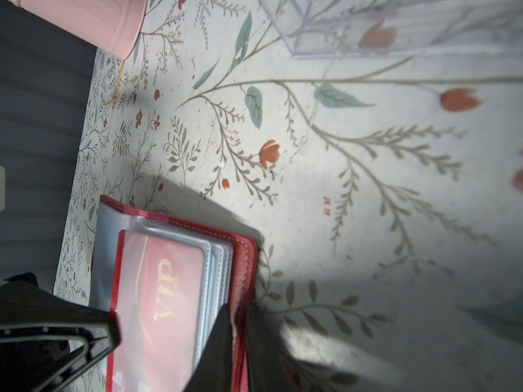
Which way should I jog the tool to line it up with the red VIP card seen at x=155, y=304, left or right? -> Left
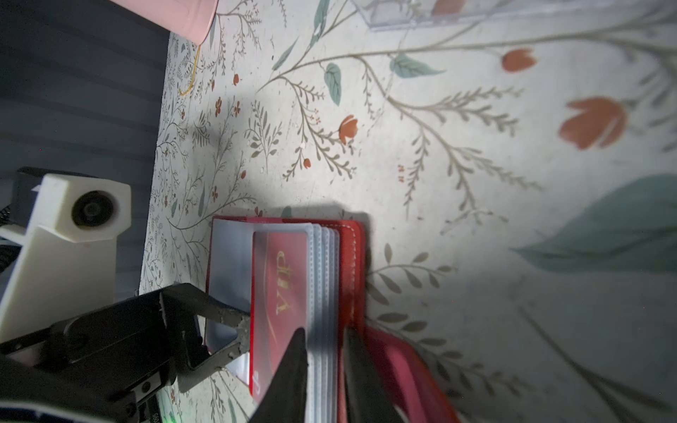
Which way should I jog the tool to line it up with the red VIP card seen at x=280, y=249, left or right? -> Left
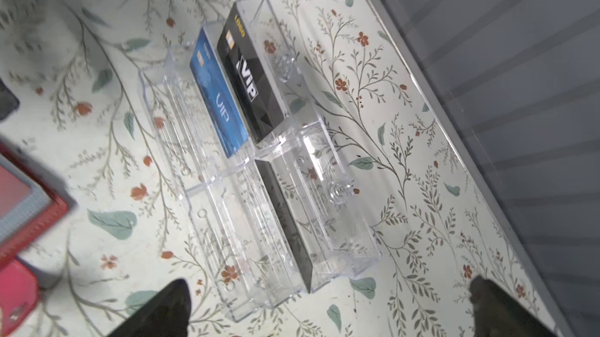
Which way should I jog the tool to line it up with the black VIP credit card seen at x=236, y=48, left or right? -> Left
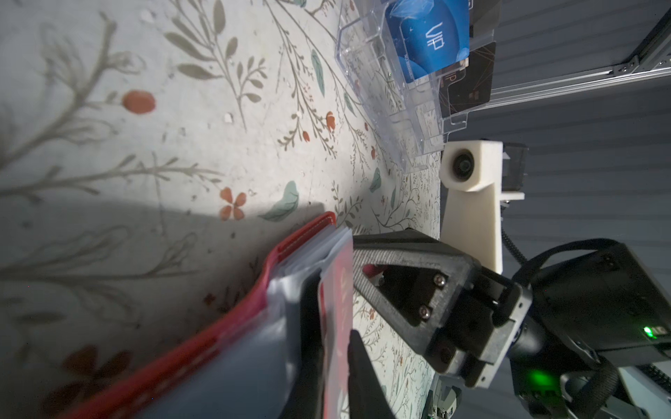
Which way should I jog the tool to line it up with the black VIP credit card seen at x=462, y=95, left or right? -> Right
